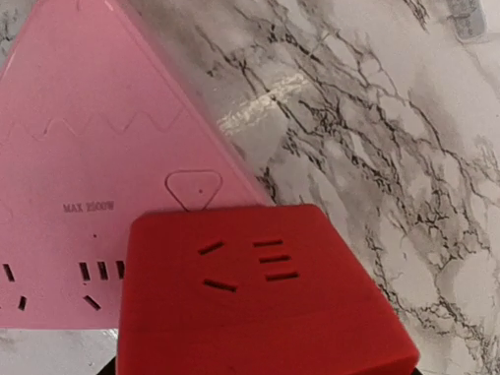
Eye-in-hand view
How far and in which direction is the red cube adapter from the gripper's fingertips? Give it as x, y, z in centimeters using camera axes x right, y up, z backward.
(0.1, 2.5, 2.8)
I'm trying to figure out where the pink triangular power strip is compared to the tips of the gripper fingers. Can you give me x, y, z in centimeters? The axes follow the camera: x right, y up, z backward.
(-4.5, 6.2, 0.5)
